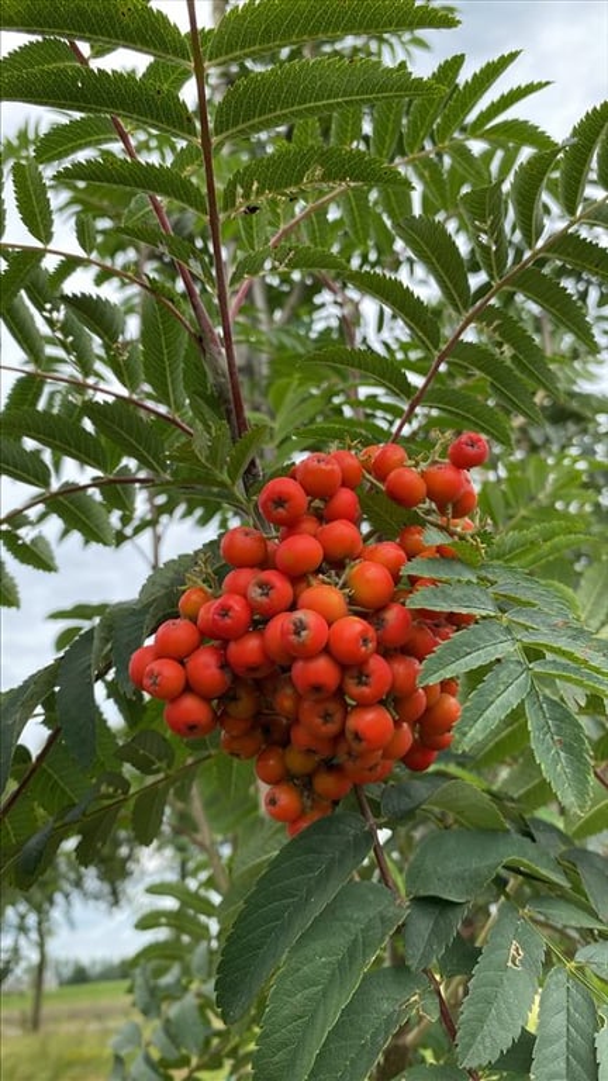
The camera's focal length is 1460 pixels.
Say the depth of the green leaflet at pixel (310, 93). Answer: 340 mm
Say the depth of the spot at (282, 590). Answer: 342 mm
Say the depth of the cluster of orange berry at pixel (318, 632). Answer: 329 mm
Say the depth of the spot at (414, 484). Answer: 352 mm
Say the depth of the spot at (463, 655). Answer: 314 mm
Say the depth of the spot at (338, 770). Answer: 363 mm
